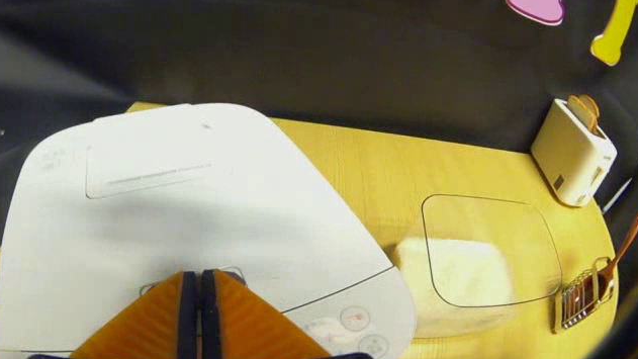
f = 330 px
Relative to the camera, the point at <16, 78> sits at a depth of 37 centimetres.
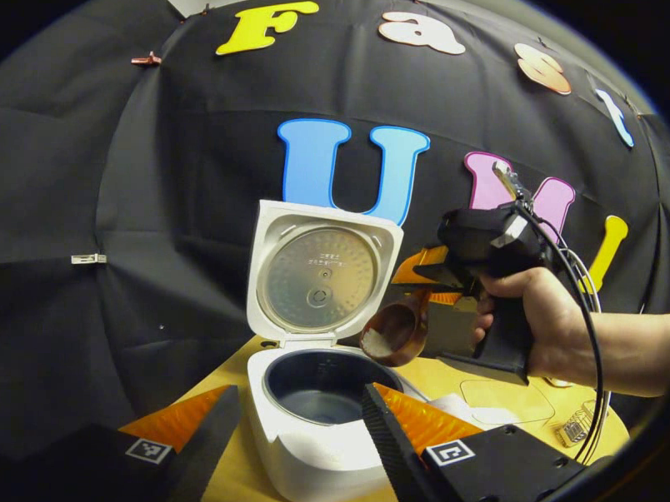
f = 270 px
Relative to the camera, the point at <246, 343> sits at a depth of 64 centimetres.
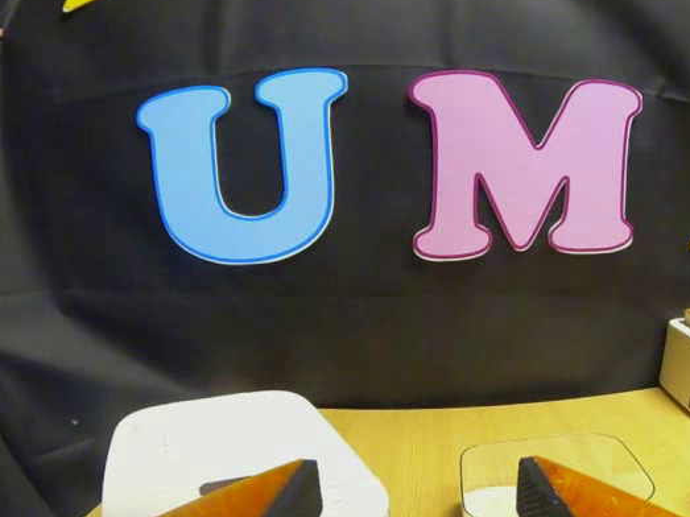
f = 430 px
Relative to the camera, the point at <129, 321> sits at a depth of 70 centimetres.
